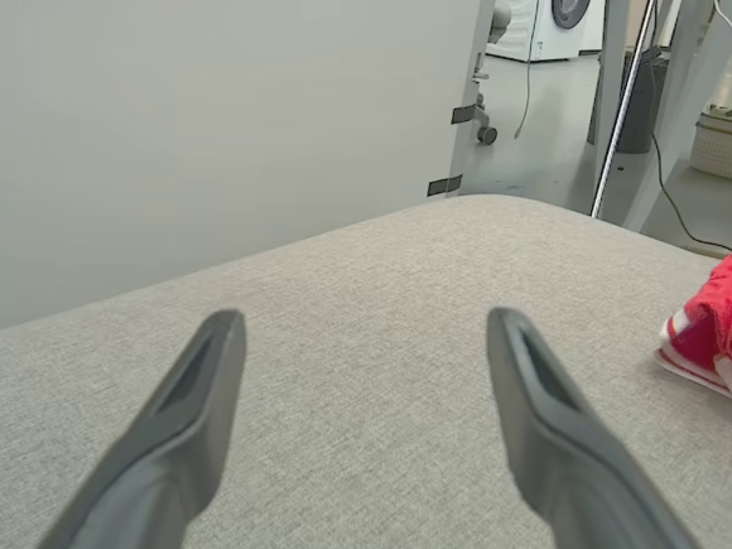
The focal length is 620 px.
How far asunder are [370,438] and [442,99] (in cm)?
59.1

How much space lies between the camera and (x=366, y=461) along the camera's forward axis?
0.242 m

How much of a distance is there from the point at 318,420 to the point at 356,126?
0.489 m

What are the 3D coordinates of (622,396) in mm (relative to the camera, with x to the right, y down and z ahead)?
(126, 60, 304)

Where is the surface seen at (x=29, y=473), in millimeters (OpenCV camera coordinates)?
(-124, 74, 220)

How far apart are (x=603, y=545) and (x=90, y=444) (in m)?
0.218

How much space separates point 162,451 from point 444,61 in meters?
0.730

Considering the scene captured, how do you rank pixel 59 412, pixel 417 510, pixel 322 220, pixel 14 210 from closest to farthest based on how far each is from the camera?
pixel 417 510 < pixel 59 412 < pixel 14 210 < pixel 322 220

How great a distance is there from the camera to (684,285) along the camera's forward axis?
1.435 feet

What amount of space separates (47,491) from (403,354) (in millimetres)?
173

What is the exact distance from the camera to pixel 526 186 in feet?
6.450

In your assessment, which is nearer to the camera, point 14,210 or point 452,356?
point 452,356

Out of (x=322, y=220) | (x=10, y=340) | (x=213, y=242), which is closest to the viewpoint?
(x=10, y=340)

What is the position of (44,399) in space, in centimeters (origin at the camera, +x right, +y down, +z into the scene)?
(-14.0, 5.4, 26.1)

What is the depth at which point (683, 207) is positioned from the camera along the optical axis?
184.0cm

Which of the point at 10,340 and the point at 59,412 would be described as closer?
the point at 59,412

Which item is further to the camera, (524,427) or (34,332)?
(34,332)

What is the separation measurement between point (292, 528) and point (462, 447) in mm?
82

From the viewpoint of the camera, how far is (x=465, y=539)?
0.214m

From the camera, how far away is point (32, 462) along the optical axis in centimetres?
22.4

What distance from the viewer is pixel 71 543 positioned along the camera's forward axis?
61 millimetres

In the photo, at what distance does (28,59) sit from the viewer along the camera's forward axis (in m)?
0.455

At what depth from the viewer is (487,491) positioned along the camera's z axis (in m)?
0.236
